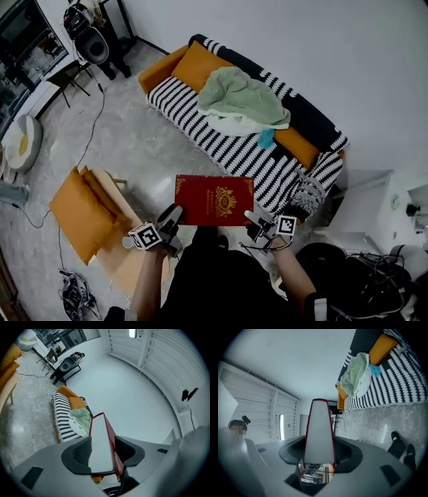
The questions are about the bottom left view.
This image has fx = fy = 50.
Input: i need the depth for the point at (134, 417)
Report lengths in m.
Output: The point at (134, 417) lies at roughly 1.09 metres from the camera.
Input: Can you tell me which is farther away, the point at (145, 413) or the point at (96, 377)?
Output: Of the point at (145, 413) and the point at (96, 377), the more distant from the viewpoint is the point at (96, 377).
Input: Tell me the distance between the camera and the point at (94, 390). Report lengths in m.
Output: The estimated depth of the point at (94, 390) from the camera is 1.39 metres.
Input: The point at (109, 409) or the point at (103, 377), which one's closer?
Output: Between the point at (103, 377) and the point at (109, 409), the one closer to the camera is the point at (109, 409).
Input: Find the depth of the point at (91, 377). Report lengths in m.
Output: The estimated depth of the point at (91, 377) from the camera is 1.54 metres.
